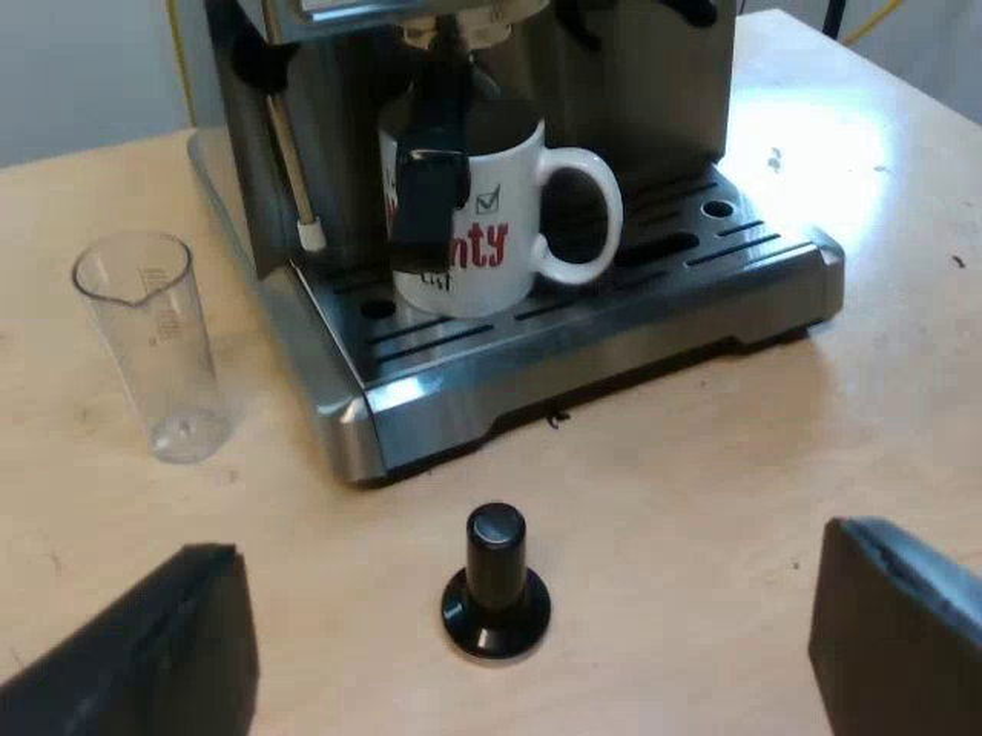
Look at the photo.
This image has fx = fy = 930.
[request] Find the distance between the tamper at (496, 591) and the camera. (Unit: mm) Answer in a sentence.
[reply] In this image, the depth of the tamper at (496, 591) is roughly 391 millimetres.
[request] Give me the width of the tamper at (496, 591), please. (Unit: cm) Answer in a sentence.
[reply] The span of the tamper at (496, 591) from edge to edge is 4.2 centimetres.
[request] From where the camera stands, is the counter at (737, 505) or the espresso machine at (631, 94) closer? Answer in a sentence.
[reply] Measured from the camera, the closer of the counter at (737, 505) and the espresso machine at (631, 94) is the counter.
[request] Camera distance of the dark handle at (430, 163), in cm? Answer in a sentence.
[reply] The range from the camera to the dark handle at (430, 163) is 33.4 centimetres.
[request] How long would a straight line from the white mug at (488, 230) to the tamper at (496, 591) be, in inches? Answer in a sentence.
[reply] The tamper at (496, 591) lies at a distance from the white mug at (488, 230) of about 6.8 inches.
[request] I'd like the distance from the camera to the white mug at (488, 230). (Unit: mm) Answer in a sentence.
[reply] The white mug at (488, 230) is at a depth of 452 millimetres.
